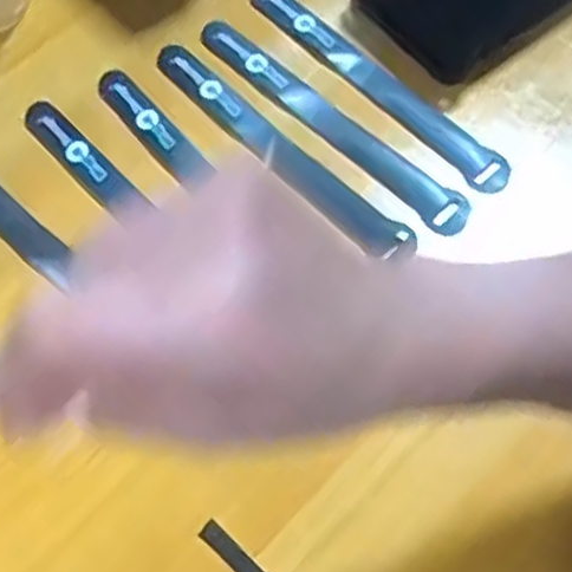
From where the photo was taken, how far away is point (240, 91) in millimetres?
502

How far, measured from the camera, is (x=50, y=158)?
0.49 metres

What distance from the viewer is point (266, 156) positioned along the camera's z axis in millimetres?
482

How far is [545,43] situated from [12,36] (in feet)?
1.11

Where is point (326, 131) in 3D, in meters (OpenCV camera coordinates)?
(0.024, -0.089, 0.488)

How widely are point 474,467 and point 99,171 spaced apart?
26.5cm

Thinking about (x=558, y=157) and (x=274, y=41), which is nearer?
(x=558, y=157)

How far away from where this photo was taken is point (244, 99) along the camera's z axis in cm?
49.8

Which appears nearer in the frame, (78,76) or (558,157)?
(558,157)

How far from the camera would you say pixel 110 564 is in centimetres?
37.0

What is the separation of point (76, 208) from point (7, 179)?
51 millimetres

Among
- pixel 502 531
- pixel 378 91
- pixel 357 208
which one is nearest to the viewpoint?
pixel 502 531

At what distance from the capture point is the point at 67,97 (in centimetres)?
51.7

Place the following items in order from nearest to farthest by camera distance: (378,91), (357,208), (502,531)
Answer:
(502,531) → (357,208) → (378,91)

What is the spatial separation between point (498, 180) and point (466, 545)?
205 mm

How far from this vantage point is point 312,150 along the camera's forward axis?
48.0 centimetres

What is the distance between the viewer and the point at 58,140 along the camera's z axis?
49.5cm

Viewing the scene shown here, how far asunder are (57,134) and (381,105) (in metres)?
0.19

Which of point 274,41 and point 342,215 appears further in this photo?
point 274,41

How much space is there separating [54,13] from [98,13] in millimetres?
28

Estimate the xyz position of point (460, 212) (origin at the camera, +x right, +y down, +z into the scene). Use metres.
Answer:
(0.095, -0.040, 0.457)

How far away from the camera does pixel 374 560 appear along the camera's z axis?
1.236 ft

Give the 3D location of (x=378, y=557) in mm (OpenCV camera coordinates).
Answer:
(43, 126, 376)
